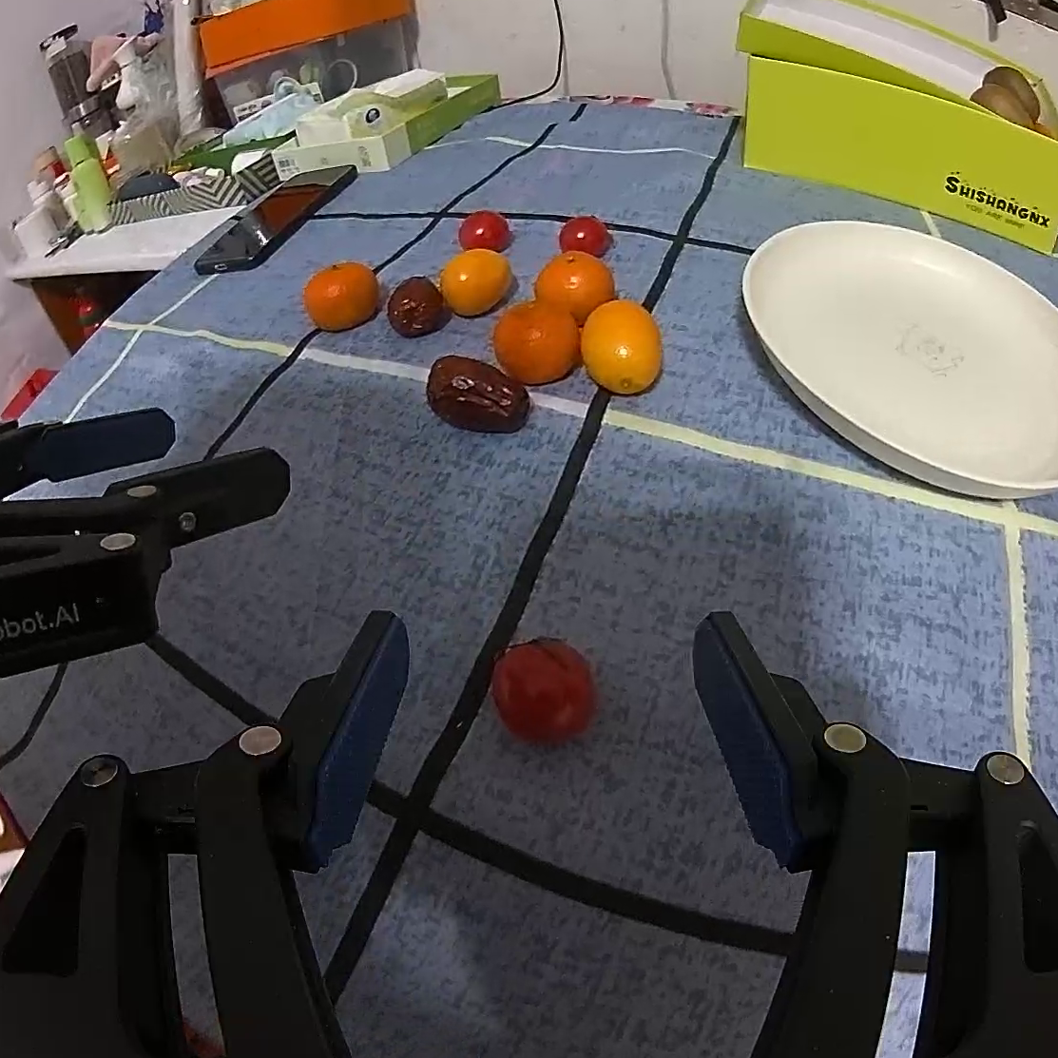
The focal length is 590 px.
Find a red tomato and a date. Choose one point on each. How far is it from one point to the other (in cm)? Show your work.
Red tomato: at (541, 680), depth ≈ 14.1 cm
Date: at (472, 393), depth ≈ 21.4 cm
Offset in the image plane ≈ 8.6 cm
Depth offset = 21.4 - 14.1 = 7.3 cm
Distance = √(offset in the image plane² + depth offset²) = √(8.6² + 7.3²) = 11.3 cm
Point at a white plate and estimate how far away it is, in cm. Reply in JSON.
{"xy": [932, 358], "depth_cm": 22.3}
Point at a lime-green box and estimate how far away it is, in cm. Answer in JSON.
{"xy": [836, 114], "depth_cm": 32.7}
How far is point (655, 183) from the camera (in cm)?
37.0
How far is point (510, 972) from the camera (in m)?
0.105
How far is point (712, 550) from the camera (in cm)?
18.1
